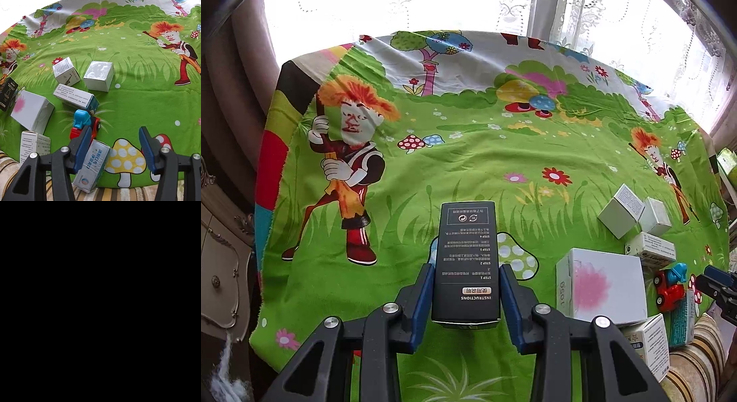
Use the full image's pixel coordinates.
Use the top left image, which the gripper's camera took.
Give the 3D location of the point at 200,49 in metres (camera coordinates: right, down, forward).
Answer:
(0.264, -0.141, 0.186)

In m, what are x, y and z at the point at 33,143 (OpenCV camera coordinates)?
(-0.102, 0.063, 0.138)

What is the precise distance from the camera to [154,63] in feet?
0.697

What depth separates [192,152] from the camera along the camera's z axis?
115mm

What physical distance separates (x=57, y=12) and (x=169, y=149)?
1.874ft

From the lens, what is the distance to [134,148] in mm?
146

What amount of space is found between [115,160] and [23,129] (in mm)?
203

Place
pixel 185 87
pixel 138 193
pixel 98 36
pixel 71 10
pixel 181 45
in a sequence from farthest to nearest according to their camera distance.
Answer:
1. pixel 71 10
2. pixel 98 36
3. pixel 181 45
4. pixel 185 87
5. pixel 138 193

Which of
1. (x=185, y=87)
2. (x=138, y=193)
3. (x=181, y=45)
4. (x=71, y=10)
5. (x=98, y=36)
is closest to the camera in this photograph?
(x=138, y=193)

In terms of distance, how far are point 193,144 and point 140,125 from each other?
0.321 feet

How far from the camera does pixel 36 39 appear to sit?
0.372 metres

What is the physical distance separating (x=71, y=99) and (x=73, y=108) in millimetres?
34

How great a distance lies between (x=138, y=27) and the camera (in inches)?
11.29

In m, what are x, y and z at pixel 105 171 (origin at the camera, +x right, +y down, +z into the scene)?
(0.004, 0.103, 0.138)

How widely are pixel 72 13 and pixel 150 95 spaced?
0.445m

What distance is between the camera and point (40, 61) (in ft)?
1.003

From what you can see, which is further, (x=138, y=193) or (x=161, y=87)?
(x=161, y=87)

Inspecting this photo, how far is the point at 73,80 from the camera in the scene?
215mm

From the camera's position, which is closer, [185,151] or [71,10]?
[185,151]

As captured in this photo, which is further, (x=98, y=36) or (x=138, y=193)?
(x=98, y=36)

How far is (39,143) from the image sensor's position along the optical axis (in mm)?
145

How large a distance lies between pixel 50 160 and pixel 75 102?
0.100 meters

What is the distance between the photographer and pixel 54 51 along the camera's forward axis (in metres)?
0.313
